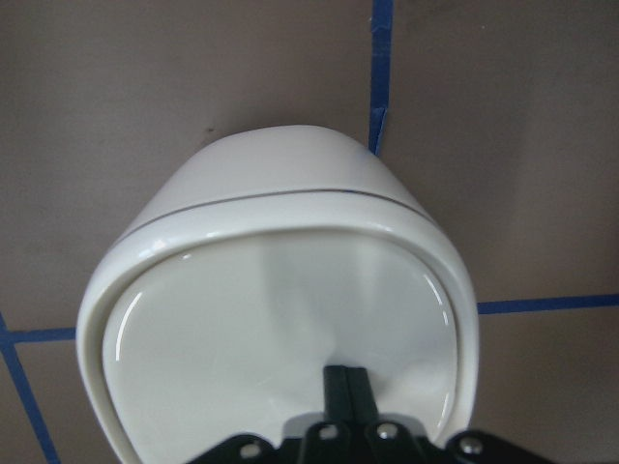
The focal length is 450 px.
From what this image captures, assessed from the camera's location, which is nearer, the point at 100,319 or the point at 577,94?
the point at 100,319

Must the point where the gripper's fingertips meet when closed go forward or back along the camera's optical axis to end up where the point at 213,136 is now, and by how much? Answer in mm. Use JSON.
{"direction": "forward", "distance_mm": 87}

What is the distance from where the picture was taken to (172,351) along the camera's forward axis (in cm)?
14.1

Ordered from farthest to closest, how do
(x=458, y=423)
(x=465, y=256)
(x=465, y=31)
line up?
(x=465, y=256), (x=465, y=31), (x=458, y=423)

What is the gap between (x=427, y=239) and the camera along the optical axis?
0.422ft

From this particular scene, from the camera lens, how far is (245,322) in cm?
13.9

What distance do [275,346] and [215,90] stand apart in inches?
5.88

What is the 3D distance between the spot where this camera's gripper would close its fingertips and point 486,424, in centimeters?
25.5

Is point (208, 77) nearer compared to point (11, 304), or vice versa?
point (208, 77)

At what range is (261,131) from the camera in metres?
0.232

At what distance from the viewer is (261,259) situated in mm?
129

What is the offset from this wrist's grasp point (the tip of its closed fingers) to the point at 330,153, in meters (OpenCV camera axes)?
(-0.004, -0.091, 0.031)

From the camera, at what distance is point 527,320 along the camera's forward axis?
31.5cm

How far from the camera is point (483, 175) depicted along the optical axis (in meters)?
0.266

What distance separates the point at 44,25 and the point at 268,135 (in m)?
0.122

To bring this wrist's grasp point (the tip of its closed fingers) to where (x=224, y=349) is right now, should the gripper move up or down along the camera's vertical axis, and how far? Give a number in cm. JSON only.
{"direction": "up", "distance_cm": 2.0}

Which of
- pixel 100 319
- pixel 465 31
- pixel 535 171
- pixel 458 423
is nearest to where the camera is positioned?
pixel 100 319

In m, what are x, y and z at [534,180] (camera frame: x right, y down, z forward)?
(0.133, -0.031, 0.269)

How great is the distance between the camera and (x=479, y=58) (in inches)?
9.31

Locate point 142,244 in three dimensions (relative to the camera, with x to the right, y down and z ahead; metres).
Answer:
(-0.048, 0.003, 0.127)

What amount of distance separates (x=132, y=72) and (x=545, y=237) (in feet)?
0.859

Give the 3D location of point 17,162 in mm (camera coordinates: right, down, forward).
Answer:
(-161, -38, 246)

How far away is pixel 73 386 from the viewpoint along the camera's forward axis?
0.318m

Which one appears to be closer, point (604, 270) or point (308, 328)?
point (308, 328)

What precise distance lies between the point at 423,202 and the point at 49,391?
290 millimetres

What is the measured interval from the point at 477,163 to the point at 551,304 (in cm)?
12.4

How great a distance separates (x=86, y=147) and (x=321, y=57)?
136 mm
